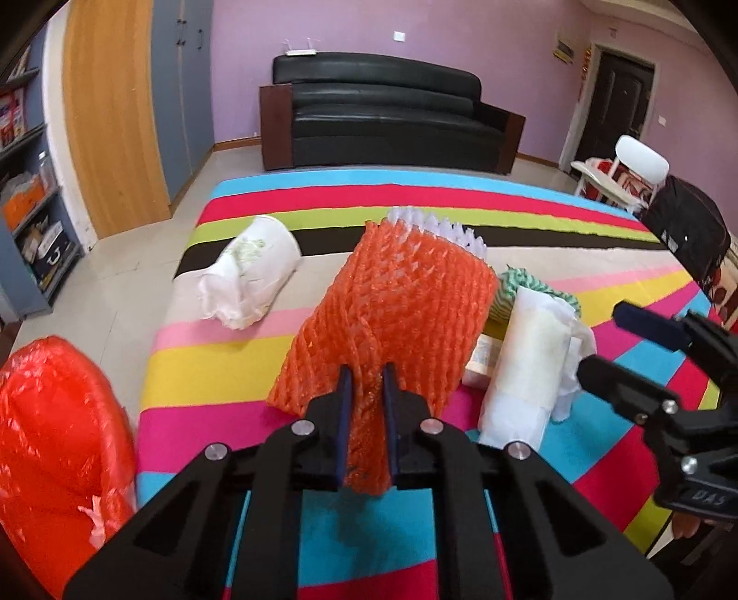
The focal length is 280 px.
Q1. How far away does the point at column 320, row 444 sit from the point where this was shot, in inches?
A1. 2.8 in

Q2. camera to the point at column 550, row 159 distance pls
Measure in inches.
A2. 104.3 in

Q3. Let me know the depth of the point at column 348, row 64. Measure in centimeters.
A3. 151.9 cm

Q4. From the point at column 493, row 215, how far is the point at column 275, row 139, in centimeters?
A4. 144.9 cm

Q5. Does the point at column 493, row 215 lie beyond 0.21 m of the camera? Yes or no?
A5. Yes

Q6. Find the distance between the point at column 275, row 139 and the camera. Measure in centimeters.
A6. 133.8 cm

